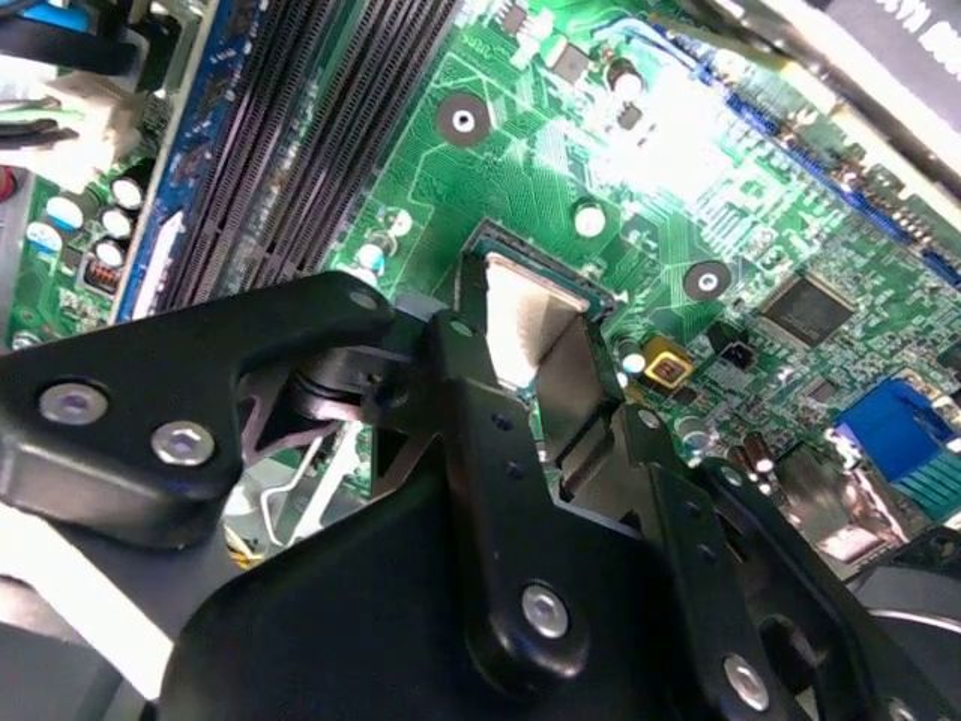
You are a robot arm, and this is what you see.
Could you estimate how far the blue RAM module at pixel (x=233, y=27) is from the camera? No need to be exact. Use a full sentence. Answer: In this image, the depth of the blue RAM module at pixel (x=233, y=27) is roughly 10 centimeters.
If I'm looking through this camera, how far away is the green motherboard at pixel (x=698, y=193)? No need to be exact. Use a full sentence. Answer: The green motherboard at pixel (x=698, y=193) appears at a camera distance of 14 centimeters.
